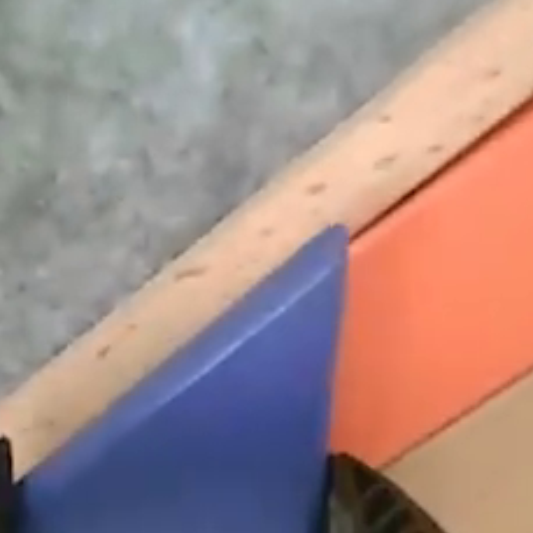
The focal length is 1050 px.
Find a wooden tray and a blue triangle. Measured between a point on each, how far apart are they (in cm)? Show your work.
Wooden tray: at (480, 50), depth: about 12.4 cm
Blue triangle: at (215, 506), depth: about 12.3 cm
Gap across the image: about 6.2 cm
Depth gap = 12.4 - 12.3 = 0.1 cm
Total distance = sqrt(gap across the image^2 + depth gap^2) = sqrt(6.2^2 + 0.1^2) = 6.2 cm
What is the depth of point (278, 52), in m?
0.13
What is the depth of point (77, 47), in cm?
13.3
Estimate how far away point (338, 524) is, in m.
0.12
